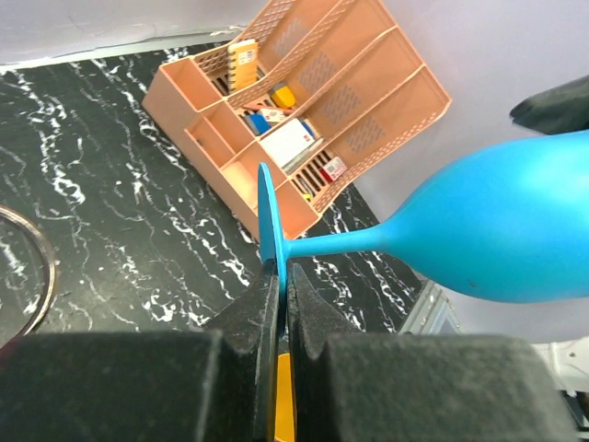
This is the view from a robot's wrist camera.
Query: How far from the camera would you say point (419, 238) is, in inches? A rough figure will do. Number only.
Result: 6
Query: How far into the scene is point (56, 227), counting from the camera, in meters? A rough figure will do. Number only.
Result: 0.44
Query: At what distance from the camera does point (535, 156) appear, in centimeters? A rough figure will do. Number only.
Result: 15
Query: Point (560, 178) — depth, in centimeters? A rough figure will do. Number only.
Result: 14
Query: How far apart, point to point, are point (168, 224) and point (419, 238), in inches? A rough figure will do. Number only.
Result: 17
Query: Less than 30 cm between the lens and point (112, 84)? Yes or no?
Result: No
